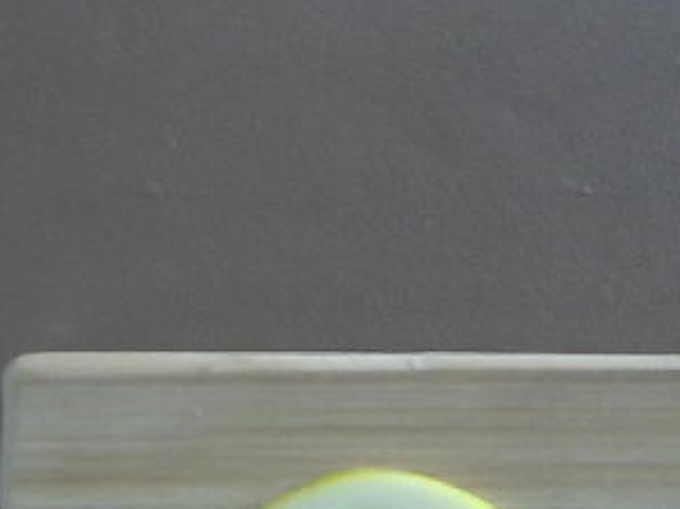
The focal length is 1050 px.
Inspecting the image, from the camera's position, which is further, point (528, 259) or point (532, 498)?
point (528, 259)

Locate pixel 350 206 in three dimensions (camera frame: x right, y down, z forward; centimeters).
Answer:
(0.2, -0.9, 18.8)

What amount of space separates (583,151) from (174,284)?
0.076 m

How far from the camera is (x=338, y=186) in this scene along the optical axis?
0.618 ft

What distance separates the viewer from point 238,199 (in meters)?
0.188

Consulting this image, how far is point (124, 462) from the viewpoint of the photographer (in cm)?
16.5

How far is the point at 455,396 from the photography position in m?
0.167

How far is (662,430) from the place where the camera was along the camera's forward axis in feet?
0.550

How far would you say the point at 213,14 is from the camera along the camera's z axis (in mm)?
190

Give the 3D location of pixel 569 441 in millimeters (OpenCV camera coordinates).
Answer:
(35, 28, 167)

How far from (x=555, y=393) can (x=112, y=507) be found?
0.230 ft

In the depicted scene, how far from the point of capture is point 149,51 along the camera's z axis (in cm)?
18.9

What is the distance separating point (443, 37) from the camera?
19.1 centimetres

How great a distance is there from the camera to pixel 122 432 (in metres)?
0.165

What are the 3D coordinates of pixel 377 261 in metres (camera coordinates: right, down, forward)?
(0.007, 0.001, 0.187)

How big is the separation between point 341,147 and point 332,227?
1.5 centimetres

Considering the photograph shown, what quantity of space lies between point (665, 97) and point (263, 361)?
0.284ft

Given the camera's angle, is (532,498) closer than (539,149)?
Yes

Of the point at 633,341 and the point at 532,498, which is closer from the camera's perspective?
the point at 532,498

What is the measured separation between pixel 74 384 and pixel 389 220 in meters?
0.061
